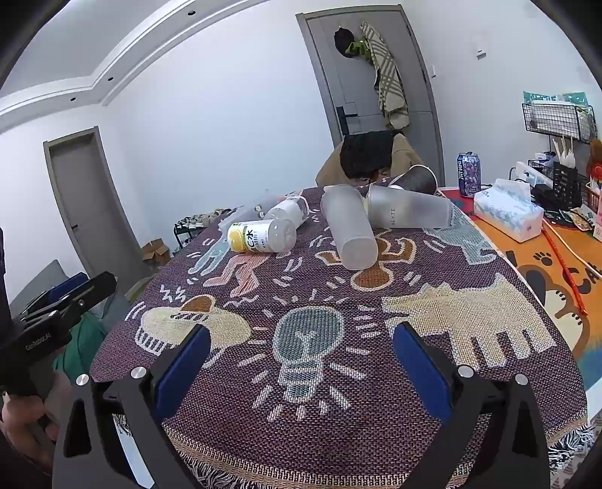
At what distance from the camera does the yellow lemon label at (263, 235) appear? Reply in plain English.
About 41cm.
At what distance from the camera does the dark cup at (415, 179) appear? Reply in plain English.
About 45cm.
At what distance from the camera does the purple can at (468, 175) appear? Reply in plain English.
About 43cm.
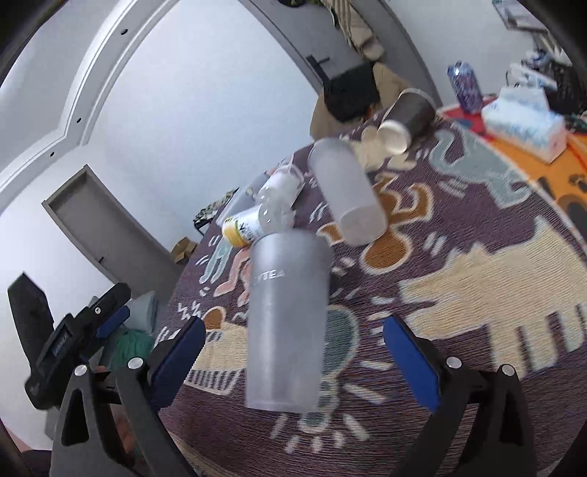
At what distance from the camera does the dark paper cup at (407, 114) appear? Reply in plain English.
About 31cm.
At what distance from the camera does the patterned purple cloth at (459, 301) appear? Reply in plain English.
About 14cm.
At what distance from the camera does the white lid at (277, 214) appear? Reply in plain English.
About 35cm.
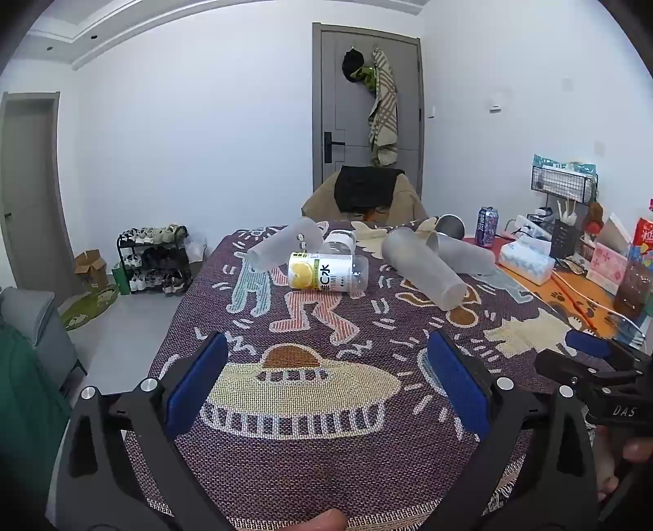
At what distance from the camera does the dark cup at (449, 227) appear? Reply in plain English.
About 58cm.
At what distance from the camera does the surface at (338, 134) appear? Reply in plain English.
About 169cm.
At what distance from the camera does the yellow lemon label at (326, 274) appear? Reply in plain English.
About 40cm.
